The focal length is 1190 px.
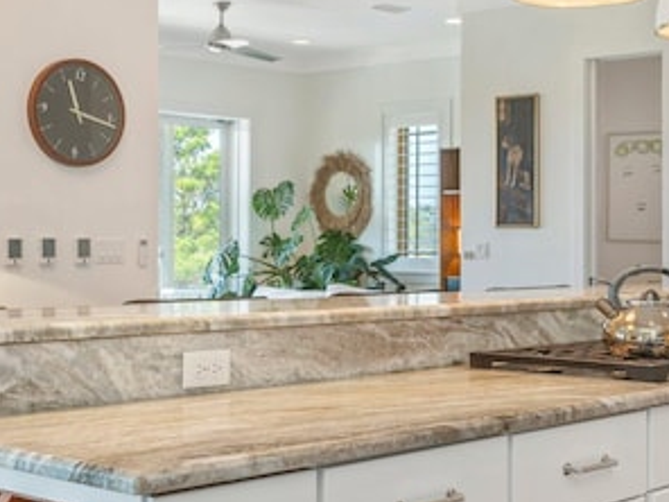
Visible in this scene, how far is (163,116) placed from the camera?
10702 millimetres

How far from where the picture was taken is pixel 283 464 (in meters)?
1.70

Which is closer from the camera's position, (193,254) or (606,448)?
(606,448)

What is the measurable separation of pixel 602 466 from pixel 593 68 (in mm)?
5636

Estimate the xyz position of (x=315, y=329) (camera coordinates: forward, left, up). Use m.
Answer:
(2.61, 0.04, -0.17)

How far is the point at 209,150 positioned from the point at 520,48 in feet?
13.2

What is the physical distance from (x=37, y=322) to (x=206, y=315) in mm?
385

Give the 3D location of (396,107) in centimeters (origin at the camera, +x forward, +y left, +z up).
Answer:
(1066, -56, 129)

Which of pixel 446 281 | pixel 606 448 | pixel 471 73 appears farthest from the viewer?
pixel 446 281

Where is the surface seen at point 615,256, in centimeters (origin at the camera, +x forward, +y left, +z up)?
(861, -207, -4)

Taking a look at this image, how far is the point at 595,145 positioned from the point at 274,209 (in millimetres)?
3806

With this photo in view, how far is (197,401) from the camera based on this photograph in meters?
2.29

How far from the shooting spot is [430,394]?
7.78 feet

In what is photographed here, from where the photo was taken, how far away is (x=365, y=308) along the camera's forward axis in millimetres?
2773

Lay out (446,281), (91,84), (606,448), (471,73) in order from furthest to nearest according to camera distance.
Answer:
(446,281) → (471,73) → (91,84) → (606,448)

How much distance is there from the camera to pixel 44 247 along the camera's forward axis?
4975mm

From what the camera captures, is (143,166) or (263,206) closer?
(143,166)

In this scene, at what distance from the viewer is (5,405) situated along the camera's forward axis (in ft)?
6.90

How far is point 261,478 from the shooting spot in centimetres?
168

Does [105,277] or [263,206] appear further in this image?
[263,206]

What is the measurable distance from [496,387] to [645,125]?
21.9 feet

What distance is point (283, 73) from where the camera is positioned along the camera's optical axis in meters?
11.3

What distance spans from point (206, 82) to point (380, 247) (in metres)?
2.13
